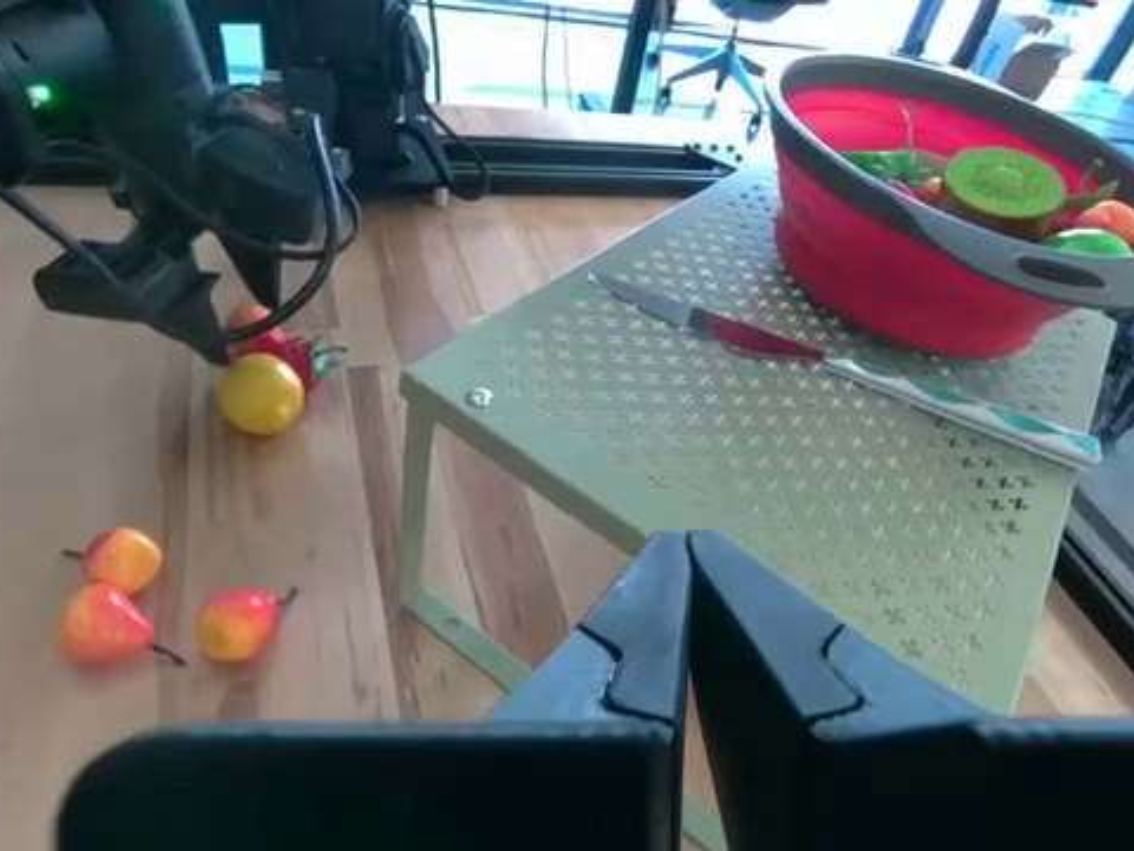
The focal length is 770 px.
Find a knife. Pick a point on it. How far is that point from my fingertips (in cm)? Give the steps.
Where the fingertips would meet: pixel (696, 555), depth ≈ 10.9 cm
Knife: pixel (1071, 447), depth ≈ 32.2 cm
Forward = object depth - fingertip depth = 32.2 - 10.9 = 21.3 cm
Right of the fingertips ≈ 18.0 cm
Down from the fingertips ≈ -0.9 cm
Distance = √(forward² + right² + down²) = √(21.3² + 18.0² + (-0.9)²) = 27.9 cm
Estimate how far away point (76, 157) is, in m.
0.56
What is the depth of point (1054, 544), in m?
0.28
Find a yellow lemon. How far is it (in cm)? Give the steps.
Location: (258, 386)
Edge pixels: (231, 366), (289, 424)
Size in pixels = √((289 - 231)² + (424 - 366)²) = 82 px
Physical size ≈ 4.5 cm
Depth = focal length × physical size / size in pixels = 770 × 4.5 / 82 = 42.3 cm
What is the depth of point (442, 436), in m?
0.46
